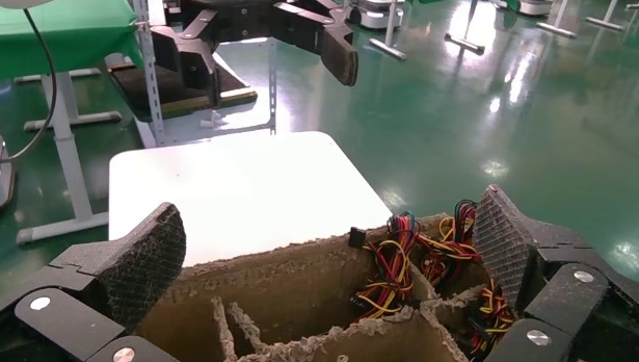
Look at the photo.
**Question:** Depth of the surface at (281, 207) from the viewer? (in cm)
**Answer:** 92.4 centimetres.

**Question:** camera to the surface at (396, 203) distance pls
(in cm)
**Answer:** 217.4 centimetres.

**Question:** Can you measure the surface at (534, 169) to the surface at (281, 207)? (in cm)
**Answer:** 204.9 centimetres.

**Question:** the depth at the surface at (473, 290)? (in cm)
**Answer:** 48.0 centimetres.

